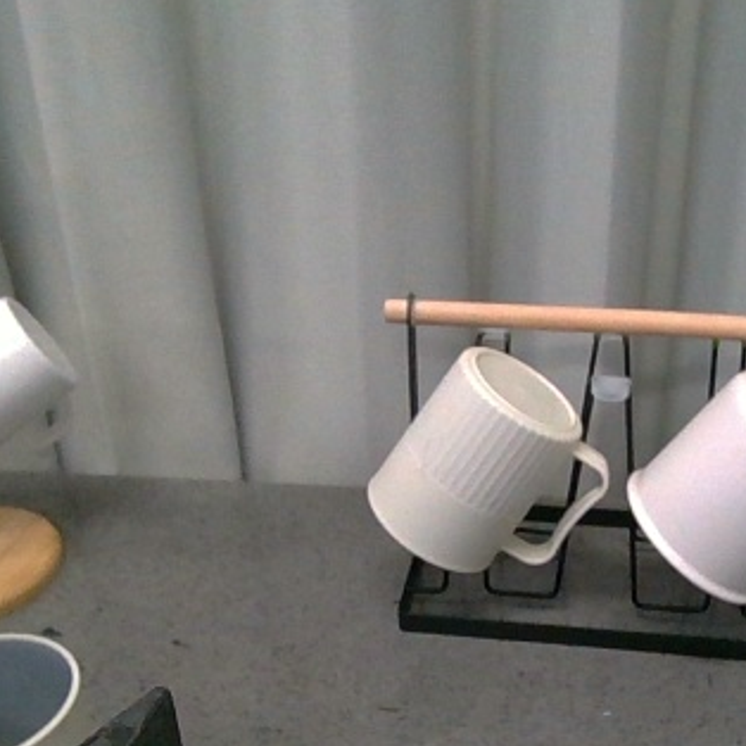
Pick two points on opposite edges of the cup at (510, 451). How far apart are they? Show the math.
Real size ≈ 11.4 cm
Edge pixels: (431, 561), (557, 388)
Size in pixels = √((557 - 431)² + (561 - 388)²) = 214 px
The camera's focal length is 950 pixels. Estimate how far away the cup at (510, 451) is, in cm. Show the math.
Distance = focal length · real size / size in pixels = 950 · 11.4 / 214 = 50.6 cm
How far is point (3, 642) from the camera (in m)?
0.40
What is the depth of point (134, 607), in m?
0.58
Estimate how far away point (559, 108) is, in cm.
56.4
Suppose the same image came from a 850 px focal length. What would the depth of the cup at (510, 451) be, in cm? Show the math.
Distance = focal length · real size / size in pixels = 850 · 11.4 / 214 = 45.3 cm
